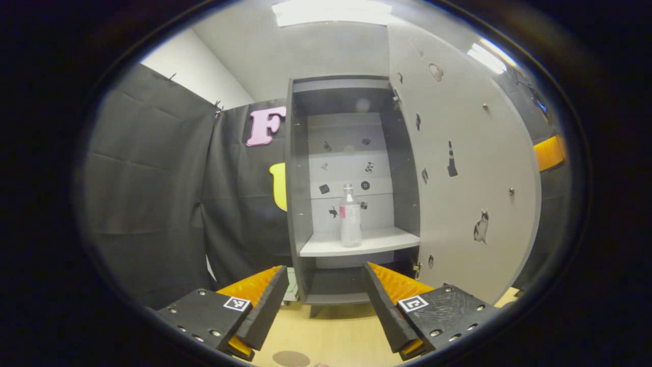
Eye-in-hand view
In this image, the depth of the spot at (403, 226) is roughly 57.2 cm.
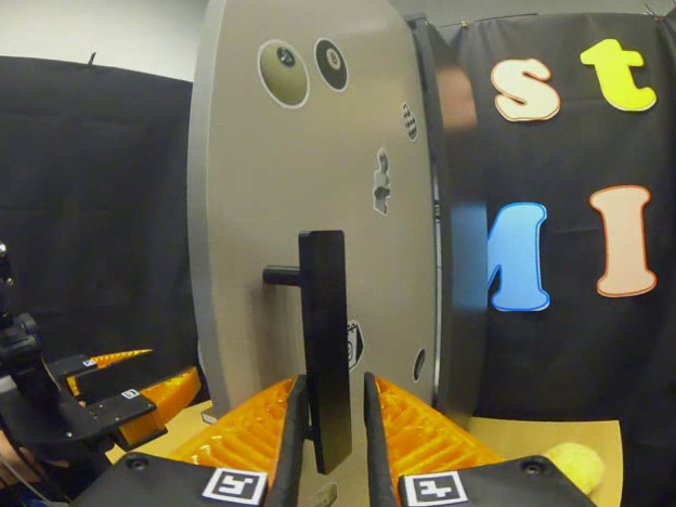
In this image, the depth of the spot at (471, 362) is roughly 57.1 cm.
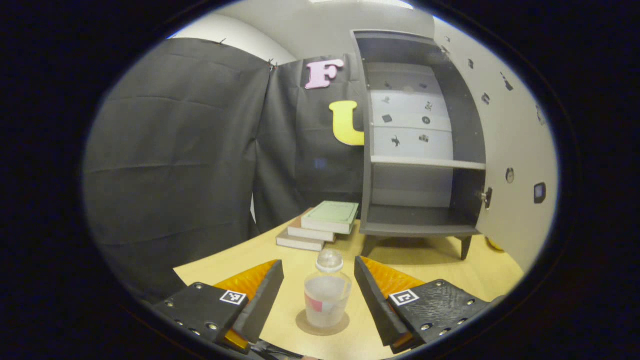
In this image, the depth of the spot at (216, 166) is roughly 79.6 cm.
